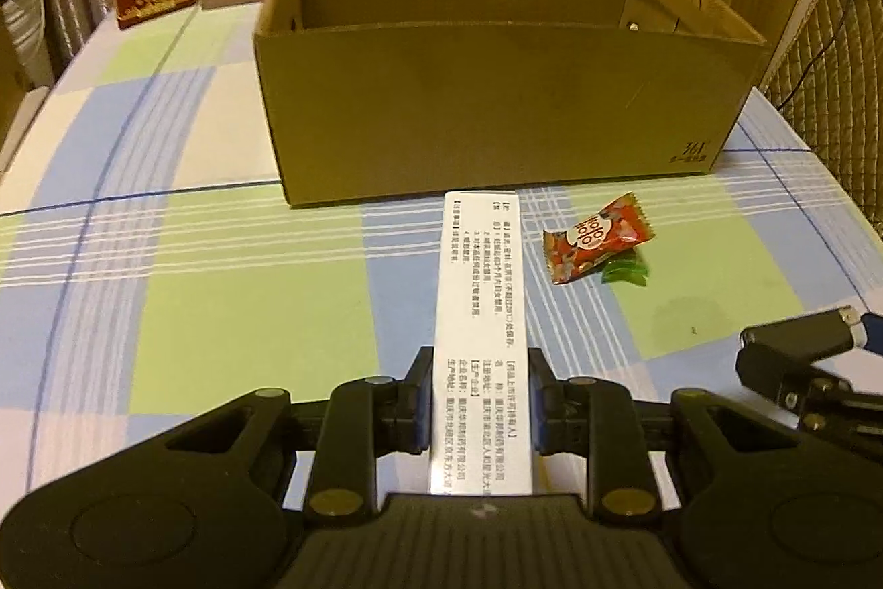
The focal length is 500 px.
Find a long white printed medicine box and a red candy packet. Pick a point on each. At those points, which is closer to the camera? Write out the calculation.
Long white printed medicine box: at (479, 295), depth ≈ 14.5 cm
Red candy packet: at (597, 237), depth ≈ 30.3 cm
Depths: 14.5 < 30.3
Closer to the camera: long white printed medicine box
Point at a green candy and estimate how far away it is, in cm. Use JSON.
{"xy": [625, 272], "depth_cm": 31.9}
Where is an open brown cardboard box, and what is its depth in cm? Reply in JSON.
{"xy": [496, 94], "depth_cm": 28.7}
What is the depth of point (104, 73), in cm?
40.5
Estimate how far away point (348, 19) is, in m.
0.433
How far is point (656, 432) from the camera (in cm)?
9.4
